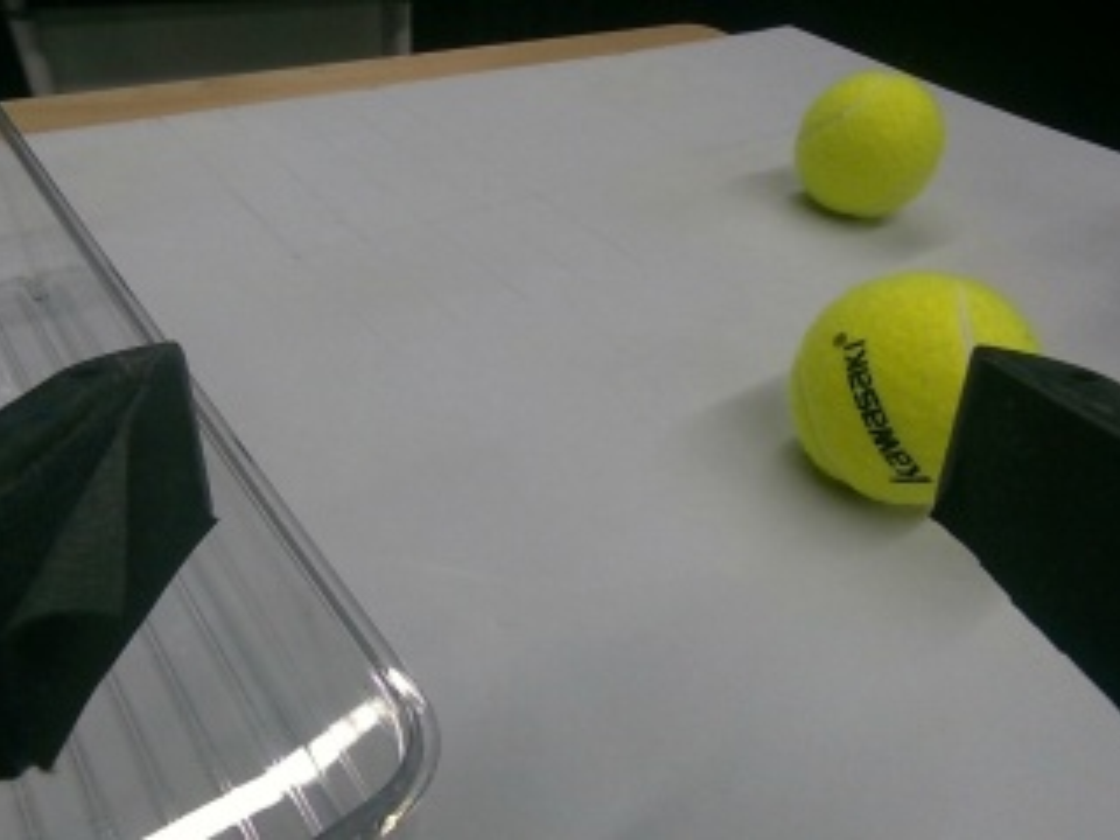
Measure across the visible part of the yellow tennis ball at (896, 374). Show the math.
Physical size ≈ 6.3 cm
Endpoints: (832, 473), (961, 277)
Size in the image = √((961 - 832)² + (473 - 277)²) = 235 px
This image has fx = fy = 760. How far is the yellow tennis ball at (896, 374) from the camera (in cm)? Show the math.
Distance = focal length × physical size / size in the image = 760 × 6.3 / 235 = 20.4 cm
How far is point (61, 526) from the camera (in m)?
0.064
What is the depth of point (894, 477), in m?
0.205
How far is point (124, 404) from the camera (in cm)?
7.4
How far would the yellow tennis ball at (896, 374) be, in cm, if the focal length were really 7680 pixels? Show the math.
Distance = focal length × physical size / size in the image = 7680 × 6.3 / 235 = 205.9 cm
